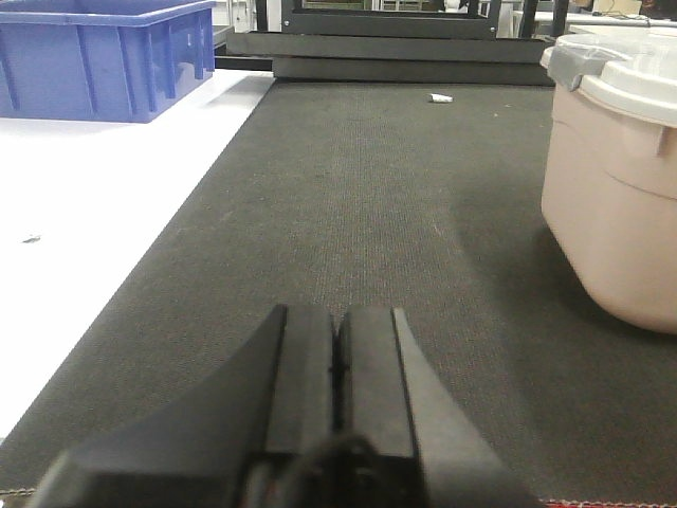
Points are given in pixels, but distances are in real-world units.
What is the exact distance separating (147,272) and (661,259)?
340 millimetres

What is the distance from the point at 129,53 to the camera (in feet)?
2.484

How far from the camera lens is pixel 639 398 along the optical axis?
0.912 ft

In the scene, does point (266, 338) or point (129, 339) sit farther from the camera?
point (129, 339)

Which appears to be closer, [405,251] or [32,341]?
[32,341]

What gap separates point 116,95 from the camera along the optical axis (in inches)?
30.79

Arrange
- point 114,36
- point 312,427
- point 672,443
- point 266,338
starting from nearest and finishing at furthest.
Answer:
point 312,427 → point 266,338 → point 672,443 → point 114,36

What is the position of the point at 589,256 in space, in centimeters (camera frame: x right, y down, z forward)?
(17.1, 1.7, 33.9)

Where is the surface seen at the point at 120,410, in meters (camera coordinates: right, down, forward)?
(-0.104, 0.091, 0.268)

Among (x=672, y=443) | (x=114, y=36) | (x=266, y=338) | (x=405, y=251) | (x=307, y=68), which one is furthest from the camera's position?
(x=307, y=68)

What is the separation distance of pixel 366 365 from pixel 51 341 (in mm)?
297

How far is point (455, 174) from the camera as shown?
583mm

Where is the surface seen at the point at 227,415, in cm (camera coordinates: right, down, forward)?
(-1.3, 2.5, 7.2)

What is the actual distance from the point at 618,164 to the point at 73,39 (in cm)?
72.6

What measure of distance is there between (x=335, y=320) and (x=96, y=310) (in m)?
0.161

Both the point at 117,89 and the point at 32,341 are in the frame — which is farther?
the point at 117,89

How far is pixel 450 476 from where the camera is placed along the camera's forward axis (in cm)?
6.3

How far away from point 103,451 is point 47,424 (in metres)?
0.242

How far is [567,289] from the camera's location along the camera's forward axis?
365 millimetres

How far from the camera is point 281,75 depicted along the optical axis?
3.439 feet

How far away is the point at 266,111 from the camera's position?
0.844 m

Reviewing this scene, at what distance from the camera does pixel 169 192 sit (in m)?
0.550

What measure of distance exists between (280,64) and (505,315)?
32.36 inches
